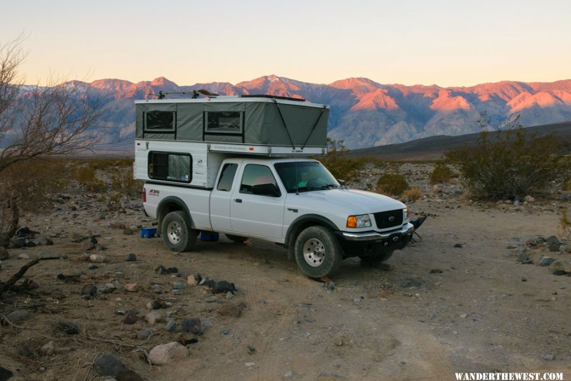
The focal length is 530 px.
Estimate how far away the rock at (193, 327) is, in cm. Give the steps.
Edge pixels: (181, 326), (202, 326)
True size ≈ 24.6 cm
Size in the image = 202 − 181 = 21 px
Depth = focal length × true size / size in the image = 530 × 24.6 / 21 = 620.9 cm
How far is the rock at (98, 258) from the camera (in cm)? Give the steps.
Edge pixels: (89, 258), (106, 258)
True size ≈ 30.6 cm
Size in the image = 106 − 89 = 17 px
Depth = focal length × true size / size in the image = 530 × 30.6 / 17 = 954.0 cm
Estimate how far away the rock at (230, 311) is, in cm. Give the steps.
Edge pixels: (218, 309), (241, 311)
True size ≈ 30.2 cm
Size in the image = √((241 − 218)² + (311 − 309)²) = 23 px
Depth = focal length × true size / size in the image = 530 × 30.2 / 23 = 695.9 cm
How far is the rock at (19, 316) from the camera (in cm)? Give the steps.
Edge pixels: (7, 320), (28, 311)
True size ≈ 26.4 cm
Size in the image = √((28 − 7)² + (320 − 311)²) = 23 px
Depth = focal length × true size / size in the image = 530 × 26.4 / 23 = 608.3 cm
